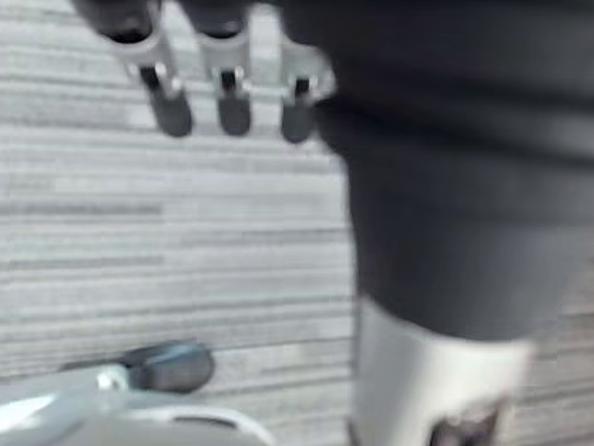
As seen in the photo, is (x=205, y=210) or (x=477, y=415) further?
(x=205, y=210)

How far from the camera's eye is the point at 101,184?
0.597m

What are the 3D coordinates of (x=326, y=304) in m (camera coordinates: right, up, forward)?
(0.044, -0.121, 0.656)

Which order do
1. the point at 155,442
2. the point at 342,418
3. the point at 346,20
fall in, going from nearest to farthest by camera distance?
the point at 346,20
the point at 155,442
the point at 342,418

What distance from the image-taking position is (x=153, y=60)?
0.369ft

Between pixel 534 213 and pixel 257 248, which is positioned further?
pixel 257 248

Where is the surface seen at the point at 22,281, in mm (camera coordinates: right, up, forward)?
(-354, -74, 556)

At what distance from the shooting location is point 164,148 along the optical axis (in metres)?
0.626

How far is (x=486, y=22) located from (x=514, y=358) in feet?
0.151

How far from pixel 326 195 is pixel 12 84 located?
47.1 centimetres

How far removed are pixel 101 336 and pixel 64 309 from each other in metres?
0.059

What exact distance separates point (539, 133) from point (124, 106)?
66.0 centimetres

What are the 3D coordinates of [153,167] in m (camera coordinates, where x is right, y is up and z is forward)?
(-0.207, 0.082, 0.617)

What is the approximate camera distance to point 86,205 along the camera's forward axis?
1.928ft

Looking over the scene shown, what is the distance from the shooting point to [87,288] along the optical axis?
575mm

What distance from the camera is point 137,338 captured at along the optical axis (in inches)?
22.99

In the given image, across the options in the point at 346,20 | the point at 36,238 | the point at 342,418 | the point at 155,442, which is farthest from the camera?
the point at 342,418

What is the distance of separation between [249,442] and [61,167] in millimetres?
559

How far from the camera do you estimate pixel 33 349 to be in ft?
1.805

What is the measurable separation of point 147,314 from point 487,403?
0.582 m

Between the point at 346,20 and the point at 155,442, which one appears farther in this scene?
the point at 155,442

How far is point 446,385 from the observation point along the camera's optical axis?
2.43 inches

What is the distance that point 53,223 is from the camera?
57.5cm
